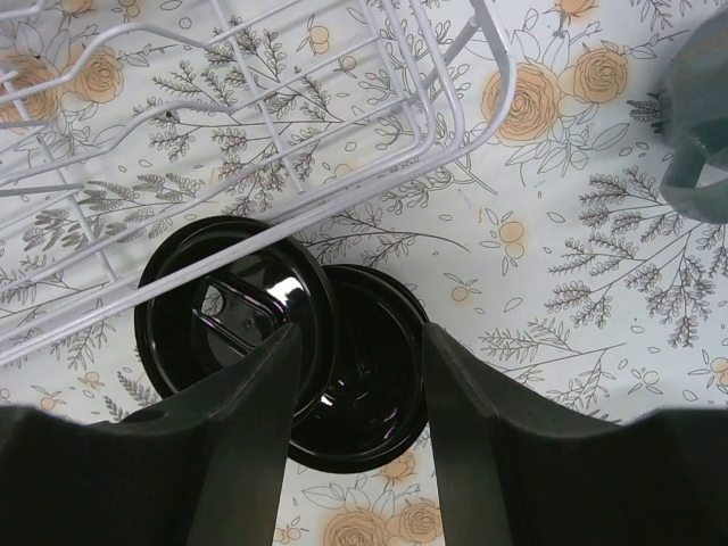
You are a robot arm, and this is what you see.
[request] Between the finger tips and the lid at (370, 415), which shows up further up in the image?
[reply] In the image, the finger tips appear further up.
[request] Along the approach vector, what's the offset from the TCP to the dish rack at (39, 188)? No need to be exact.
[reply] Looks like 0.11 meters.
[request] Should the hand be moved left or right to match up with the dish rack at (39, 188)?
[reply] Left, that's it.
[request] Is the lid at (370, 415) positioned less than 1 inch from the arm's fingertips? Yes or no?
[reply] No
